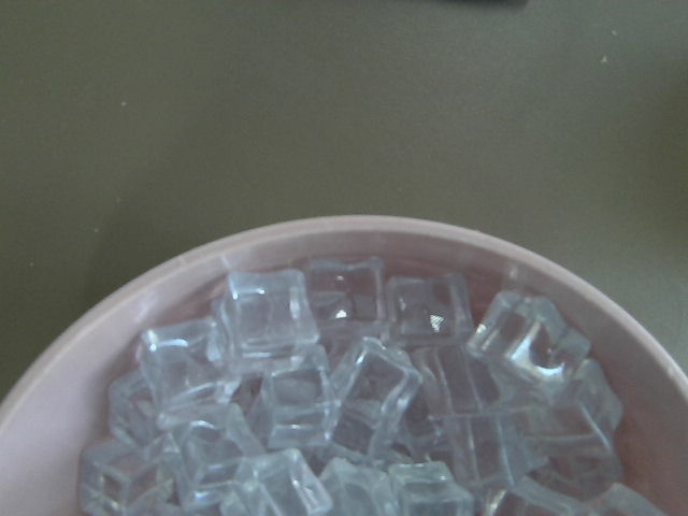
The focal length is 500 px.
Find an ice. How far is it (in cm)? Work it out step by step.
Pixel: (426, 489)
Edges: (392, 489), (463, 489)
Size in the image = 463 - 392 = 71 px
Actual size ~ 2.2 cm
Depth = focal length * actual size / size in the image = 500 * 2.2 / 71 = 15.5 cm
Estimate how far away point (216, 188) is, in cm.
21.2
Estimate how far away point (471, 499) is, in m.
0.15
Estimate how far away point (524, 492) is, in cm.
15.4
